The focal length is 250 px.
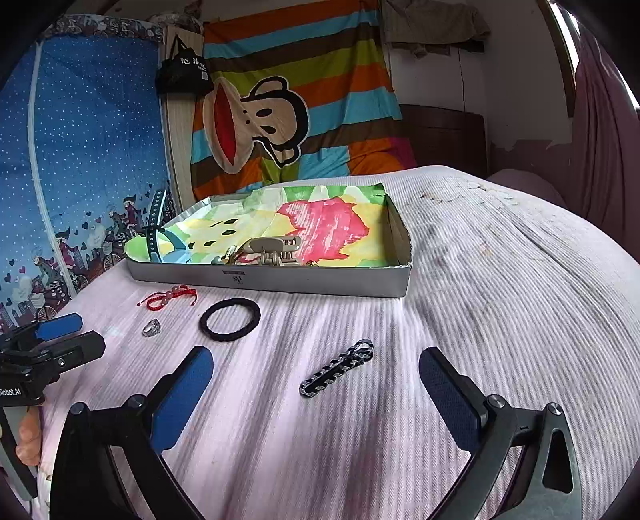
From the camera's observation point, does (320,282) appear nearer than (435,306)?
No

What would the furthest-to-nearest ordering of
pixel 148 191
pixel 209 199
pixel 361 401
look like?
pixel 148 191
pixel 209 199
pixel 361 401

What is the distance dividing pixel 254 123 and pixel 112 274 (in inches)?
51.70

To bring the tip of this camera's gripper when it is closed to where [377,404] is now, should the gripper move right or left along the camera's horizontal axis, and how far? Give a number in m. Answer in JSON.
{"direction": "right", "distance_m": 0.035}

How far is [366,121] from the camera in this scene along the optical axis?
1194 mm

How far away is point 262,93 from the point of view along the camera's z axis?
1.202 m

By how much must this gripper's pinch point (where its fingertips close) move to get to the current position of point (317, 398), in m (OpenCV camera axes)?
(0.000, 0.037, 0.010)

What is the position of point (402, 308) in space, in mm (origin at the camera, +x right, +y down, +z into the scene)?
(73, 25, 198)

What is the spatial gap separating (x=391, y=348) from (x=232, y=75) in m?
1.743

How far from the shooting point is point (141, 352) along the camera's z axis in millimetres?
167

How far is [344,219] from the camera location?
0.361 meters

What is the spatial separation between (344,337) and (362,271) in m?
0.056

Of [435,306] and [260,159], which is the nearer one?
[435,306]

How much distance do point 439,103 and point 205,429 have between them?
6.087 feet

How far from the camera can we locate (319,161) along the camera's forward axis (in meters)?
1.202

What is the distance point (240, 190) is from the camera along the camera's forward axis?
1228 millimetres

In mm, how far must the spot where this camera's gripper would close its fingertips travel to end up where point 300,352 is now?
47

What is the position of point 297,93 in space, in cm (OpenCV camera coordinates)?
(-11.9, -116.3, 122.0)

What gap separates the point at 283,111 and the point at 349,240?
137.4 cm

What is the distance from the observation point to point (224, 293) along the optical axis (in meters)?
0.235

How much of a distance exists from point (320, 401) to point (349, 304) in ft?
0.306

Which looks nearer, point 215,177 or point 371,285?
point 371,285

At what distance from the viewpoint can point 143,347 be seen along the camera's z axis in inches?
6.75

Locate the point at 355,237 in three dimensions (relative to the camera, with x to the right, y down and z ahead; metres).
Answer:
(0.052, -0.055, 0.321)

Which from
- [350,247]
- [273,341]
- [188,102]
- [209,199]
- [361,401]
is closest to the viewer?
[361,401]

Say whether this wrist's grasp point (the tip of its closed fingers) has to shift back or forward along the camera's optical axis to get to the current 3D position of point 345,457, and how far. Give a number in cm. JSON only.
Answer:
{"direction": "back", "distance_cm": 2.4}

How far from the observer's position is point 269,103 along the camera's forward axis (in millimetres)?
1226
